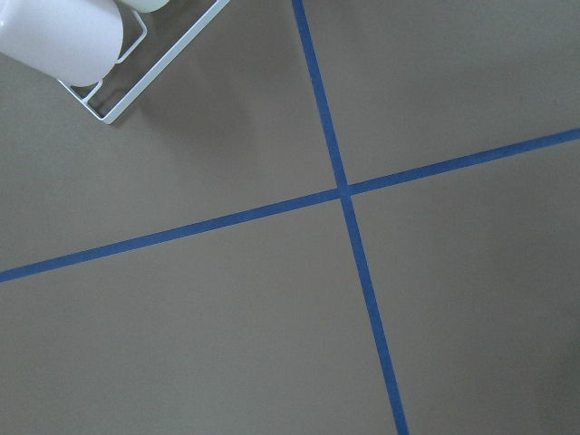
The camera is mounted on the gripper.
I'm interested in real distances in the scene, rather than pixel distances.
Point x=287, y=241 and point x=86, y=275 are 8 inches apart.
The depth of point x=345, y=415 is 15 inches.
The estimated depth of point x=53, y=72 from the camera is 12 inches.
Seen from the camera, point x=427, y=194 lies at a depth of 15 inches.
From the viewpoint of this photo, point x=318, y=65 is 16 inches away.
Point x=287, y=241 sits 15 inches from the camera.
